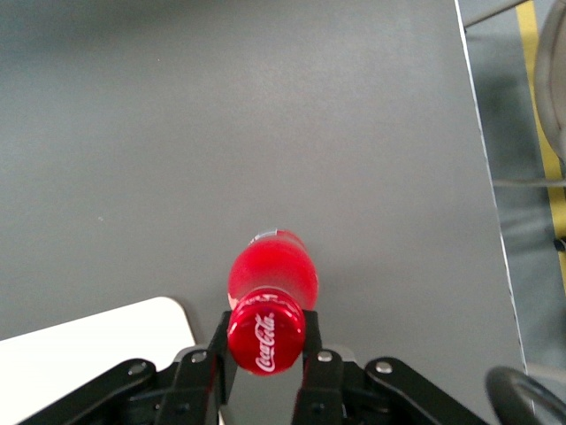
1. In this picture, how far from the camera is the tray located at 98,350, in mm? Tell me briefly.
Estimated at 521 mm.
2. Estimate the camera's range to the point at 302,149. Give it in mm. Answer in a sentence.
The camera is 481 mm from the point at 302,149.
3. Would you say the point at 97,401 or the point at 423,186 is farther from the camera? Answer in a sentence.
I'd go with the point at 423,186.
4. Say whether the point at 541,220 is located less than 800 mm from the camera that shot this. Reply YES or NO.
NO.
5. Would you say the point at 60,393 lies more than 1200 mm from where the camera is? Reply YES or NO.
NO.
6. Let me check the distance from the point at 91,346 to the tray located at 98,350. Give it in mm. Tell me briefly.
Straight line: 12 mm.
